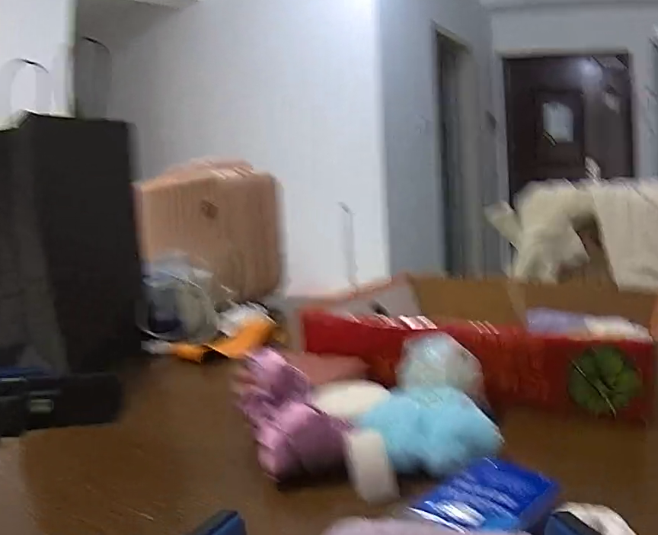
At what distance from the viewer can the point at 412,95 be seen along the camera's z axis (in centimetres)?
340.5

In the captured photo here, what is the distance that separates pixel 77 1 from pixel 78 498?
4250mm

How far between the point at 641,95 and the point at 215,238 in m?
4.48

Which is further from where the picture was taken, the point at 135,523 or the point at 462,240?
the point at 462,240

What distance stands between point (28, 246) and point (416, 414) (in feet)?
1.60

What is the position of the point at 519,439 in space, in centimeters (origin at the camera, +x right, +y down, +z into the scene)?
(14.0, 12.4, 38.5)

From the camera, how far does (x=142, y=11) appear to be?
397.0 centimetres

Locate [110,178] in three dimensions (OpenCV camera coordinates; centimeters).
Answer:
(-30.1, -13.2, 74.0)

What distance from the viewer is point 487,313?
0.67m

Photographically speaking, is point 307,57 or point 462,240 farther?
point 462,240

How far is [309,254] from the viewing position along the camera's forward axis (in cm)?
345.3

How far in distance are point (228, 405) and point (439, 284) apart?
12.58 inches

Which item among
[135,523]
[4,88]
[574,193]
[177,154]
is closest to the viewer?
[135,523]

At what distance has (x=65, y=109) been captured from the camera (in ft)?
9.50

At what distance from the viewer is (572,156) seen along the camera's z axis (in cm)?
454.9

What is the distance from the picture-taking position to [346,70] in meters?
3.14

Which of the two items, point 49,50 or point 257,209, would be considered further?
point 49,50

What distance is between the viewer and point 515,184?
4852 millimetres

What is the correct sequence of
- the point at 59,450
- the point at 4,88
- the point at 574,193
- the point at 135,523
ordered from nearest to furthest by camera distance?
the point at 135,523 < the point at 59,450 < the point at 574,193 < the point at 4,88

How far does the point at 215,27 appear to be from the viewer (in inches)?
141.92

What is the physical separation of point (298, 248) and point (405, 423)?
3146mm

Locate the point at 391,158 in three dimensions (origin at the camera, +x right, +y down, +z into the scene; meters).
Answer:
(0.344, -0.632, 3.204)

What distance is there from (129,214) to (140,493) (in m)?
0.52
